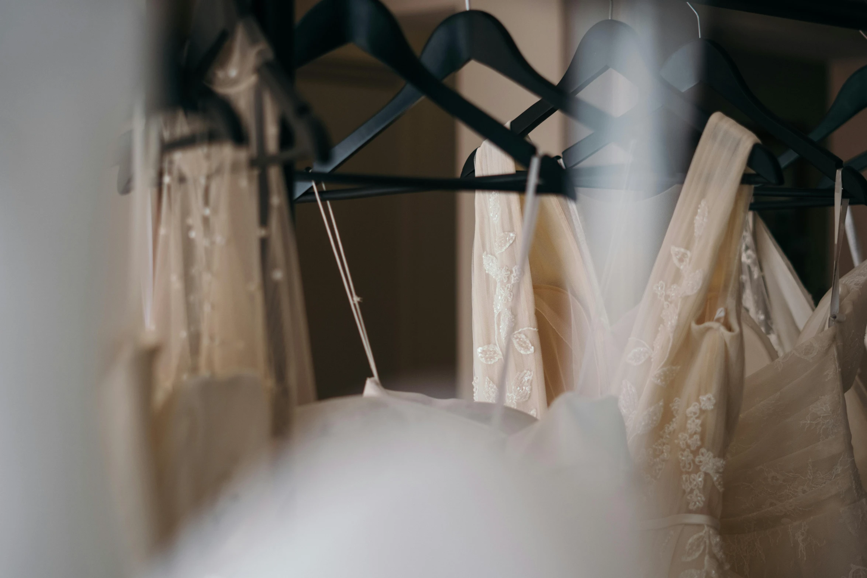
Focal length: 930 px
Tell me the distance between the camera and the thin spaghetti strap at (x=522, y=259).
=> 894 millimetres.
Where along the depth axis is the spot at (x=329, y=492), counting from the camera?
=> 866 millimetres.
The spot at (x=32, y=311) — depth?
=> 797 millimetres.
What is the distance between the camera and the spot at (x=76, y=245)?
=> 807 millimetres.
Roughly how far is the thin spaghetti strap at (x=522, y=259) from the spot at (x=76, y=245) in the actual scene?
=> 404 millimetres.
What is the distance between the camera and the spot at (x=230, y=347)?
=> 820 millimetres.
